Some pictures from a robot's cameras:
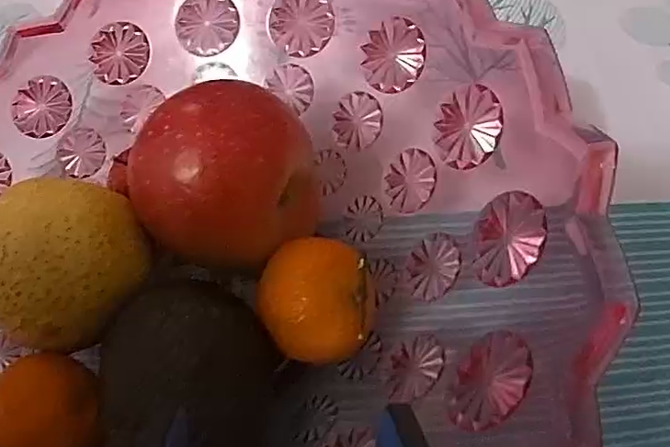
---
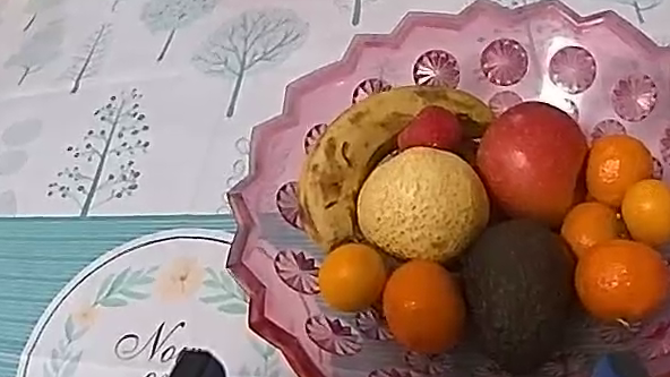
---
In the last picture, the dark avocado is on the right.
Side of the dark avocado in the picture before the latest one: left.
